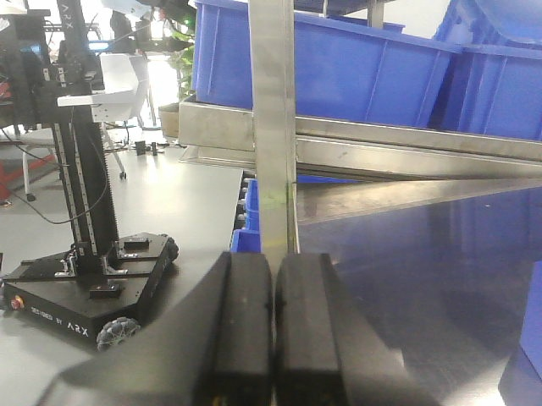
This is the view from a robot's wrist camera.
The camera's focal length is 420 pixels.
* **depth to point 510,364 (m):** 0.3
* **depth to point 74,200 (m):** 1.5
* **depth to point 194,261 (m):** 1.9
* **depth to point 434,181 (m):** 0.7
* **depth to point 223,247 (m):** 2.0
* **depth to point 74,188 (m):** 1.5
* **camera depth of point 89,49 (m):** 1.4
